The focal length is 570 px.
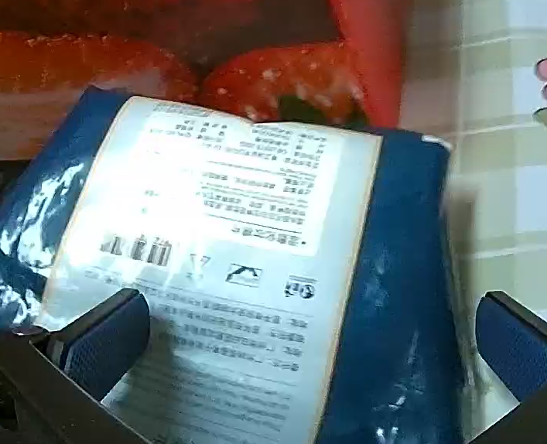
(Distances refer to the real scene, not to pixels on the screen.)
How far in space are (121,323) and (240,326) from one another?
32mm

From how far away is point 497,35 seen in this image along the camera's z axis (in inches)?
10.21

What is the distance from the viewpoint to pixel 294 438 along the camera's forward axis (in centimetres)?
13.2

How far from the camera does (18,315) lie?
0.517 feet

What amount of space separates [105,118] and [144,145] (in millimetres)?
24

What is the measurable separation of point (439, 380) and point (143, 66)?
0.494 feet

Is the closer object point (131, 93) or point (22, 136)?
point (131, 93)

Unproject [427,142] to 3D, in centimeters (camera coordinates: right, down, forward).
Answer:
(4.5, -2.3, 16.3)

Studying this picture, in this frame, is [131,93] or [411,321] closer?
[411,321]

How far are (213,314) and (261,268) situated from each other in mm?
17

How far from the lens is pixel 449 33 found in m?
0.273

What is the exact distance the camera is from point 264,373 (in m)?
0.138

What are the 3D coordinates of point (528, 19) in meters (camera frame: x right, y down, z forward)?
(0.127, -0.100, 0.257)

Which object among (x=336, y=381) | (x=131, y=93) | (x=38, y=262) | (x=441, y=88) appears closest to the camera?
(x=336, y=381)

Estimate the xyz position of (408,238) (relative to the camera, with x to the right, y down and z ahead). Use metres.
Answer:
(0.035, 0.005, 0.147)

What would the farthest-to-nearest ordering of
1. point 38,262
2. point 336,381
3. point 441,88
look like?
point 441,88 → point 38,262 → point 336,381

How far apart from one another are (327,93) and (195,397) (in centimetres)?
11.3

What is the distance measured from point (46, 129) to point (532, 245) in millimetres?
210

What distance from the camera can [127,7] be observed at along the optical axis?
186 mm

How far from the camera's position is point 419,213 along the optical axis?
0.493 ft

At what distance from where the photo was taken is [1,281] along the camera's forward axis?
162 mm

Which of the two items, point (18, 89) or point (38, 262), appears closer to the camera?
point (38, 262)

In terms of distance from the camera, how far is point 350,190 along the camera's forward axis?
0.156 meters
